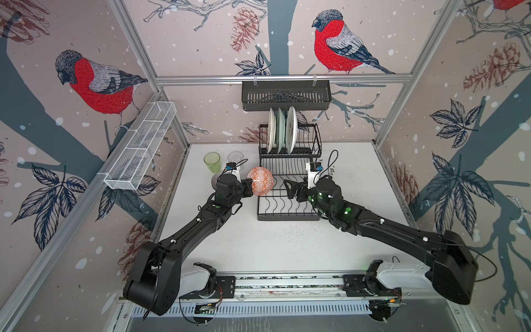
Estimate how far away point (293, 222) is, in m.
0.910
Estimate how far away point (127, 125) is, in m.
0.799
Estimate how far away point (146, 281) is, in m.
0.426
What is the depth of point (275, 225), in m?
0.902
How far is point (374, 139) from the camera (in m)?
1.263
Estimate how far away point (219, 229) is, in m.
0.625
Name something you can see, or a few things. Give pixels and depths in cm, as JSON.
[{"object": "horizontal aluminium frame bar", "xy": [160, 79], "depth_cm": 94.4}, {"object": "pale green plate", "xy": [280, 123], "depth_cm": 77.9}]
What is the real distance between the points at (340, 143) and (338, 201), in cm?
73.6
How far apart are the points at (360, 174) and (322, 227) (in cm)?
38.3
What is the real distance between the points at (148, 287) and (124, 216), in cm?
47.9
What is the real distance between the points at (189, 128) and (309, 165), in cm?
81.7
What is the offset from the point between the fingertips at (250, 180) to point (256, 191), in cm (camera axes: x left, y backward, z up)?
-2.6, 2.8, -4.6
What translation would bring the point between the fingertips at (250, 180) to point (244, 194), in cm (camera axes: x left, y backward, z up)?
1.4, 9.4, -4.4
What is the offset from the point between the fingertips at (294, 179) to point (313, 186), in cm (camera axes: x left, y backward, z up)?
-5.5, 8.9, -1.6
